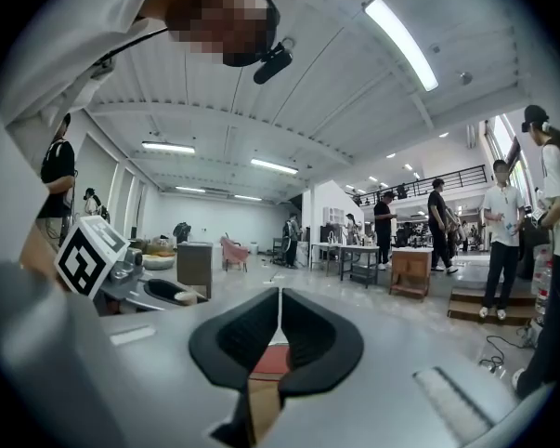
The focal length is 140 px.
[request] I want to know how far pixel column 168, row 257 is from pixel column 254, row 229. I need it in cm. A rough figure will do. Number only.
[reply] 311
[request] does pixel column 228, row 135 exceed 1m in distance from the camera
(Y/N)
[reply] Y
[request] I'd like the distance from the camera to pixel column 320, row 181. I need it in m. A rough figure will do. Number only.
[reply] 4.03
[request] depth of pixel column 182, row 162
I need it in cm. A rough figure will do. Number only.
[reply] 326
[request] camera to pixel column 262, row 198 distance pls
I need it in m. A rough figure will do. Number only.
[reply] 5.24
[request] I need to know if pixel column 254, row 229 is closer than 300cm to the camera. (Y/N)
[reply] N
